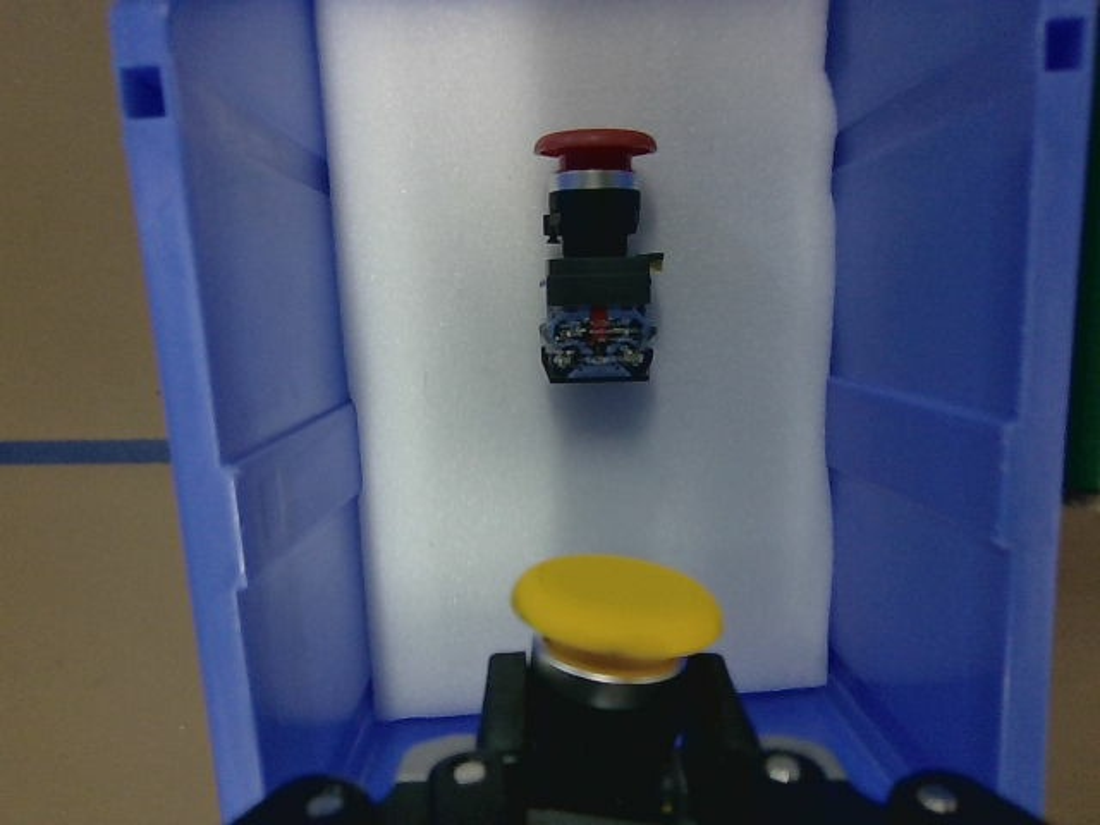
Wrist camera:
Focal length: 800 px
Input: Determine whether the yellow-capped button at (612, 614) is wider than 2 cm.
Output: Yes.
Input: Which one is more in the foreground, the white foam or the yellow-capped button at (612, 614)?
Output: The yellow-capped button.
